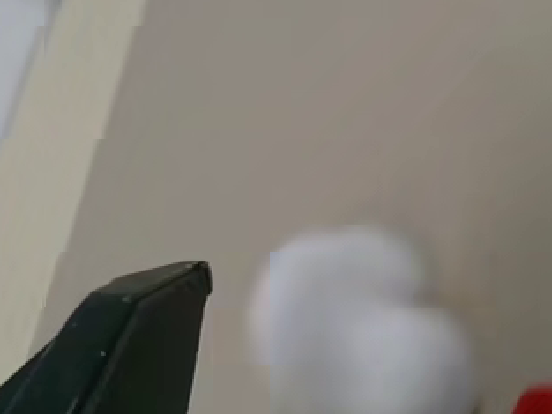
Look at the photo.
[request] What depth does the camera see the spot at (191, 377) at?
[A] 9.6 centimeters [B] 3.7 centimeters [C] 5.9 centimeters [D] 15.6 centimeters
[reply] [A]
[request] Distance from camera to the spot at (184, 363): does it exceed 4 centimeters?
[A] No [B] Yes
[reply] [B]
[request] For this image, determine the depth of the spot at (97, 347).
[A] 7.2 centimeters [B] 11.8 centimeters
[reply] [A]
